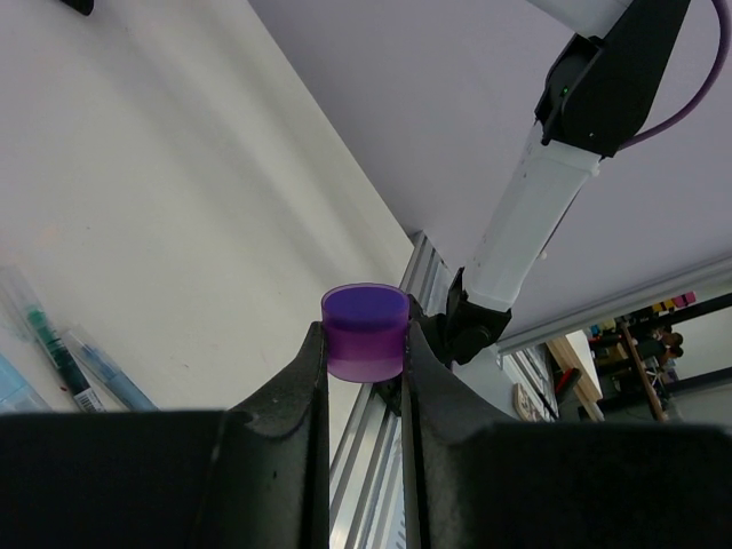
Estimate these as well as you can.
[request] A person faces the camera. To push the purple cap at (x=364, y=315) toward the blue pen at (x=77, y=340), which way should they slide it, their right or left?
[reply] Right.
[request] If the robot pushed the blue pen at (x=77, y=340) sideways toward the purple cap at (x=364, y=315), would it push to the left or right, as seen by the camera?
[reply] Right.
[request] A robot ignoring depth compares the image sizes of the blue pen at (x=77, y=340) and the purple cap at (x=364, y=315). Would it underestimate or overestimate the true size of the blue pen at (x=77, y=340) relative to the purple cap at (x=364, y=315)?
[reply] Underestimate.
